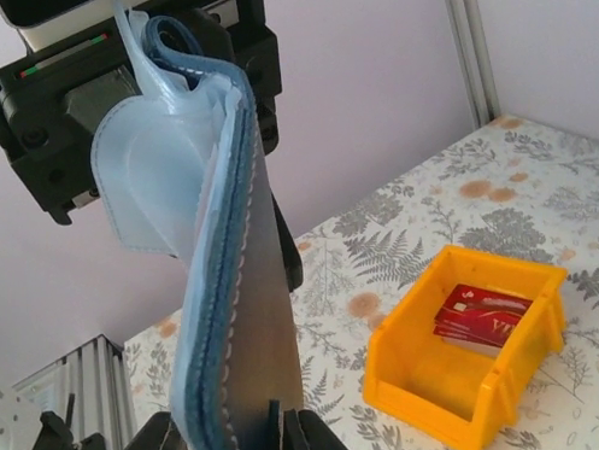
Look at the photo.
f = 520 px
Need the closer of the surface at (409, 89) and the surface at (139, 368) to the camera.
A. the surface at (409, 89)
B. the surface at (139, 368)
B. the surface at (139, 368)
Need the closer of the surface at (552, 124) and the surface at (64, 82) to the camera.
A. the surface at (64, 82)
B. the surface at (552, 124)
A. the surface at (64, 82)
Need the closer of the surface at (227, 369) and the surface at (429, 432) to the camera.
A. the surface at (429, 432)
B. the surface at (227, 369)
B. the surface at (227, 369)
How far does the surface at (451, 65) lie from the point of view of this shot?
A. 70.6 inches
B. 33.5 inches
B. 33.5 inches
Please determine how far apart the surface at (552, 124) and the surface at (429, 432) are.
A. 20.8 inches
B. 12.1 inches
A. 20.8 inches
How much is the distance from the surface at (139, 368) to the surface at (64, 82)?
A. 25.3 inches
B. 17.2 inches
A. 25.3 inches
